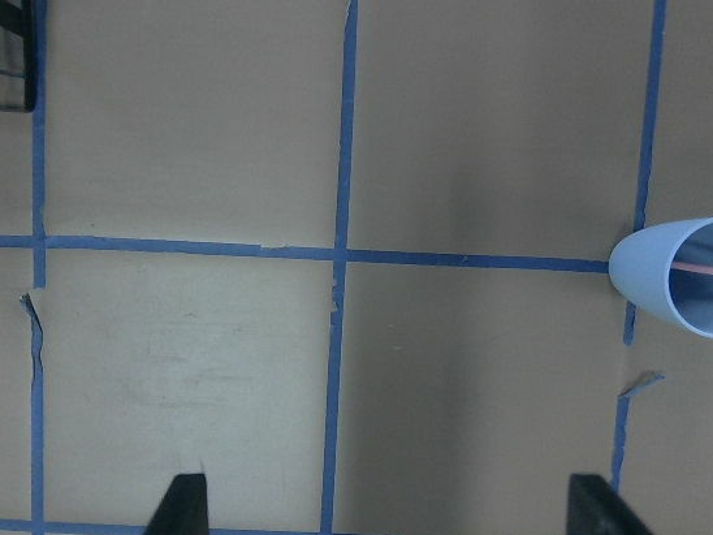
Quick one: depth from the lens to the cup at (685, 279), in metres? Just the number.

0.487

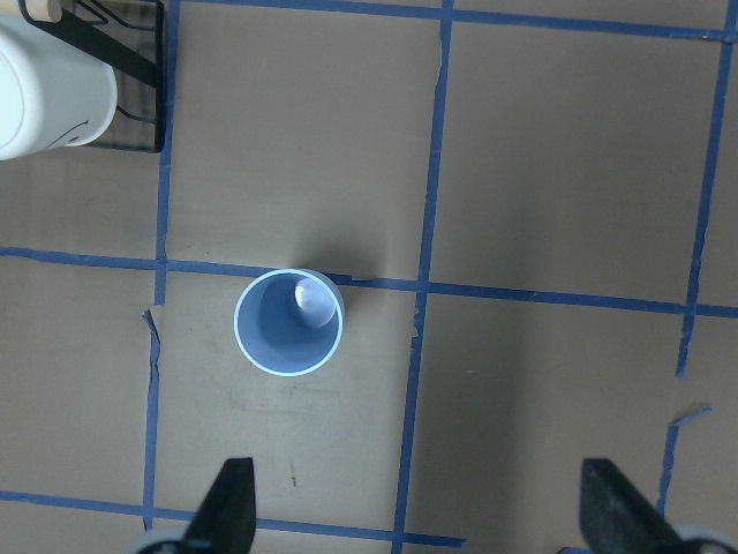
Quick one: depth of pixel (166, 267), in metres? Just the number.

0.489

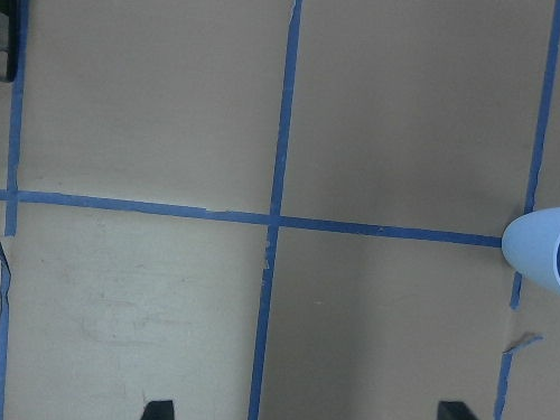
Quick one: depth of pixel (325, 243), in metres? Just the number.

0.487

